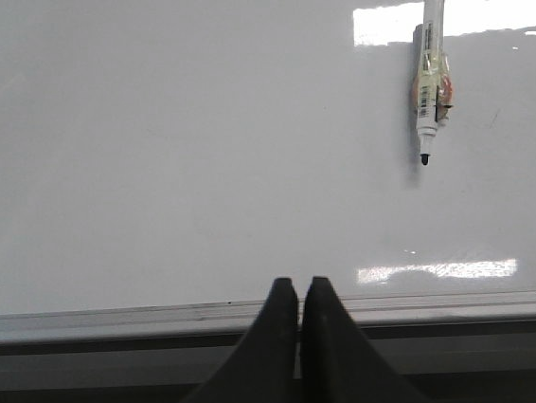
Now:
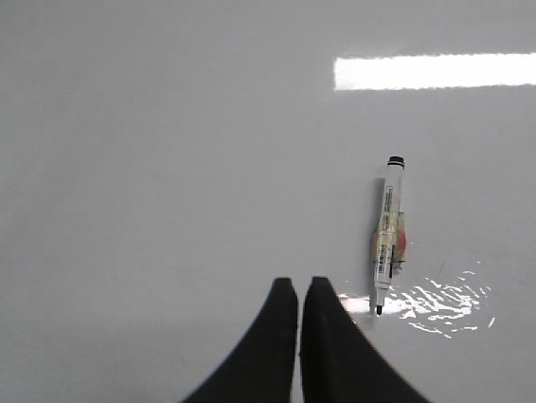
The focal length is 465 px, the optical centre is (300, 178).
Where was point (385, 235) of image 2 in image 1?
[428, 75]
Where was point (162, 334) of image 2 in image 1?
[181, 204]
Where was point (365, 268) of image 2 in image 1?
[405, 121]
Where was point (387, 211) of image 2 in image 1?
[428, 49]
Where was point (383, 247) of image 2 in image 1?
[425, 88]
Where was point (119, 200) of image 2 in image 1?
[125, 70]
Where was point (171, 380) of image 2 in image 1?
[195, 251]
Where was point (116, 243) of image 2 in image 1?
[124, 114]
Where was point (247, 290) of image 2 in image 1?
[272, 154]
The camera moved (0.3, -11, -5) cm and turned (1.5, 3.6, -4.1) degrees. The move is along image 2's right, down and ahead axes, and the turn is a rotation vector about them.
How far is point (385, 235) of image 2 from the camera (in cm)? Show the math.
In image 1: (428, 75)
Lens distortion: small
With the camera's turn undone = (428, 75) rotated by (-1.5, -3.6, 4.1) degrees = (403, 97)
Disparity in y = 97 - 235 = -138 px
Pixels from centre = 97 - 178 = -81 px
Depth = (focal length * move down - pixels from centre * move ahead) / disparity = (465 * (-11) - (-81) * (-5)) / (-138) = (-5115 - 405) / (-138) = -5520 / (-138) = 40.0 cm
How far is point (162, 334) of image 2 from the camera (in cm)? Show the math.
In image 1: (181, 204)
Lens distortion: small
With the camera's turn undone = (181, 204) rotated by (-1.5, -3.6, 4.1) degrees = (147, 207)
Disparity in y = 207 - 334 = -127 px
Pixels from centre = 207 - 178 = 29 px
Depth = (focal length * move down - pixels from centre * move ahead) / disparity = (465 * (-11) - 29 * (-5)) / (-127) = (-5115 - (-145)) / (-127) = -4970 / (-127) = 39.1 cm
